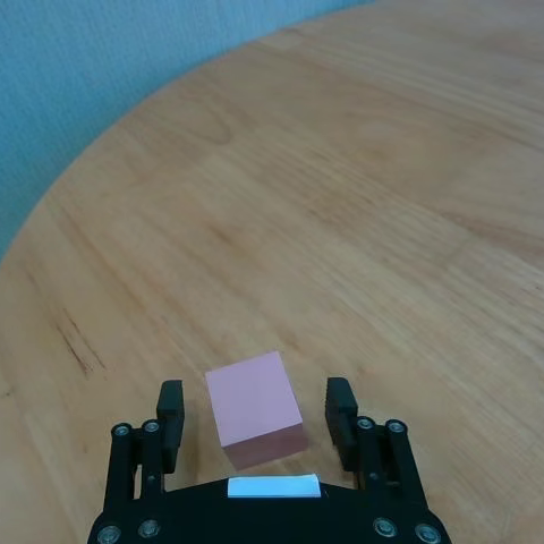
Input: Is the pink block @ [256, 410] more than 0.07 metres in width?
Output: no
